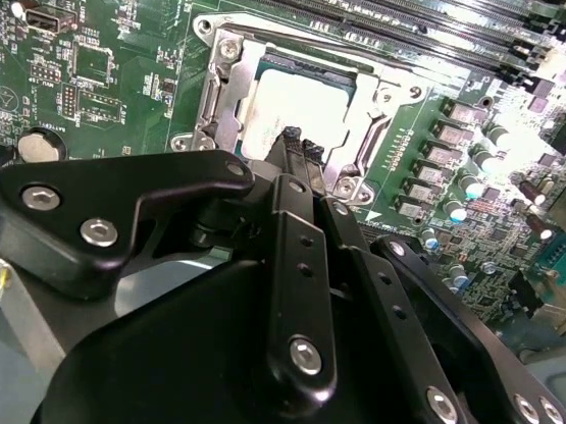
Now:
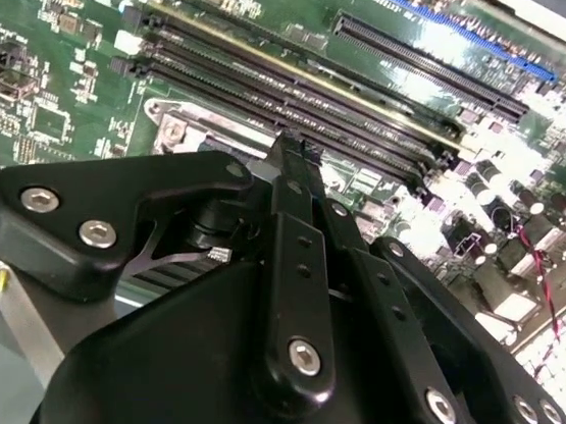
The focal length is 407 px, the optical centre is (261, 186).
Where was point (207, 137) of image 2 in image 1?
[267, 50]
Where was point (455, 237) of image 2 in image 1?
[563, 137]
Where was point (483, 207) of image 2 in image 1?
out of view
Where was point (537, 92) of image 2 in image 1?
out of view
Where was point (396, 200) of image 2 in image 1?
[487, 101]
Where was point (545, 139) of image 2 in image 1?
out of view
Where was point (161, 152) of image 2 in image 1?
[217, 76]
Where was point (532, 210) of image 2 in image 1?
out of view
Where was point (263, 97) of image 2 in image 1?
out of view
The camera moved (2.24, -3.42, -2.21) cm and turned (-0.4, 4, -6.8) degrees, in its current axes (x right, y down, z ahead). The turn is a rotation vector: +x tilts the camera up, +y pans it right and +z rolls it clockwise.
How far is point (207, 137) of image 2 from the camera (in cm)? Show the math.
Same point in image 1: (267, 50)
Lens distortion: small
Corrected for the turn = (267, 50) rotated by (0.4, -4, 6.8) degrees = (255, 47)
Disparity in y = 47 − 137 = -90 px
Pixels from centre = 47 − 186 = -139 px
Depth = (focal length × move down − pixels from centre × move ahead) / disparity = (407 × (-3.42) − (-139) × (-2.21)) / (-90) = (-1391.94 − 307.19) / (-90) = -1699.13 / (-90) = 18.9 cm
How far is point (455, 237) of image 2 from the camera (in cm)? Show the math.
Same point in image 1: (563, 137)
Lens distortion: small
Corrected for the turn = (563, 137) rotated by (0.4, -4, 6.8) degrees = (525, 169)
Disparity in x = 525 − 455 = 70 px
Pixels from centre = 525 − 261 = 264 px
Depth = (focal length × move right − pixels from centre × move ahead) / disparity = (407 × 2.24 − 264 × (-2.21)) / 70 = (911.68 − (-583.44)) / 70 = 1495.12 / 70 = 21.4 cm
